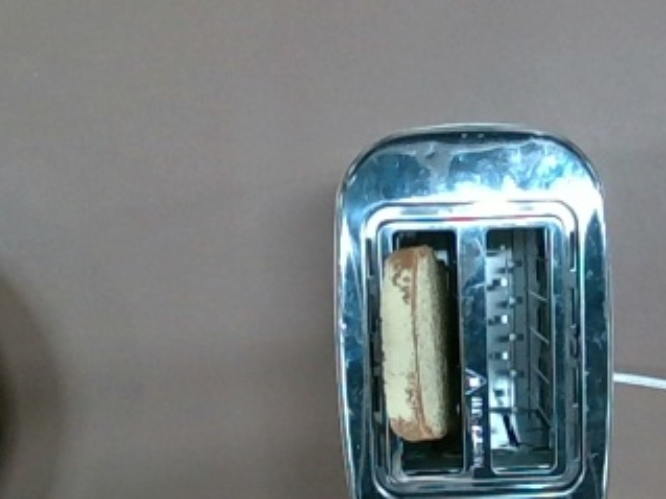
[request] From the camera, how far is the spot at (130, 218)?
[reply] 25.9 inches.
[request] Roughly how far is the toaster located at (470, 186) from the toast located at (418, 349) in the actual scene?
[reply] 3.7 inches.
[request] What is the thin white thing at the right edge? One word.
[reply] Cord
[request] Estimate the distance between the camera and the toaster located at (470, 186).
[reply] 17.3 inches.
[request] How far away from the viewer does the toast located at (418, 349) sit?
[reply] 17.4 inches.
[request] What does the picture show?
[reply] A shiny metal two-slot toaster with a piece of bread in its left slot sits on a plain brownish surface, seen from above.
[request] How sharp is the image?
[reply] Slightly blurry and low-resolution
